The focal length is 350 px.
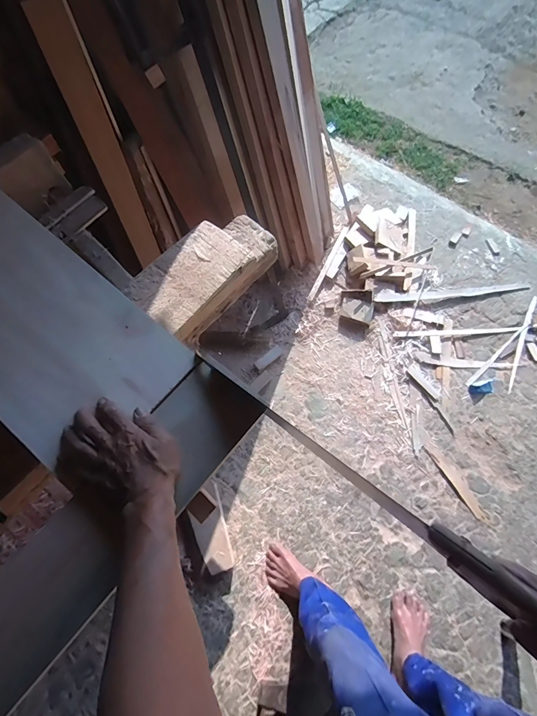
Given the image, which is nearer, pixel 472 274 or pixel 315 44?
pixel 472 274

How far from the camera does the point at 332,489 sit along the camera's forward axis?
1151mm

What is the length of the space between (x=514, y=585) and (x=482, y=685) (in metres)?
0.98

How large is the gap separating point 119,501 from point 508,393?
4.339ft

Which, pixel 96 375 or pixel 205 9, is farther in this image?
pixel 205 9

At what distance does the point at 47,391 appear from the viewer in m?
0.49

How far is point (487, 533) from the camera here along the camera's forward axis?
1.08m

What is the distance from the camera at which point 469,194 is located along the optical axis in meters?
1.67

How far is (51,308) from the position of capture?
1.736 ft

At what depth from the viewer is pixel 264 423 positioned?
123.1cm

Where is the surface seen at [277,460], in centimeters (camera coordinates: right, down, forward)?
(2.9, 34.8, 118.8)

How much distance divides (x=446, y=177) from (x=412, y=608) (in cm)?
180.1

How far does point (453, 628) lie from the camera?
39.06 inches

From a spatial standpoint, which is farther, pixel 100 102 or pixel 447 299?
pixel 447 299

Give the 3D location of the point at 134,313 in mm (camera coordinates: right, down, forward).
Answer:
(-200, -66, 525)

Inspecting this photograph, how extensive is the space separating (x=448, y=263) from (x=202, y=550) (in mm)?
1392

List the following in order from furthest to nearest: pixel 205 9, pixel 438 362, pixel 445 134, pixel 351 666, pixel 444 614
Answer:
pixel 445 134 > pixel 438 362 > pixel 444 614 > pixel 205 9 > pixel 351 666

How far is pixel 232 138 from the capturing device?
35.40 inches

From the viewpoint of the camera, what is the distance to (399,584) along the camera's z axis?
103.9cm

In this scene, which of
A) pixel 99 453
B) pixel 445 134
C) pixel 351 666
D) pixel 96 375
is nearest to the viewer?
pixel 99 453

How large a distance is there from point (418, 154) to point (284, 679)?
86.44 inches

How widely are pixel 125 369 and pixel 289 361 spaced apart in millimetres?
844

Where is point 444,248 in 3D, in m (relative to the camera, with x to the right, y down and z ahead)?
(0.726, -0.451, 1.448)
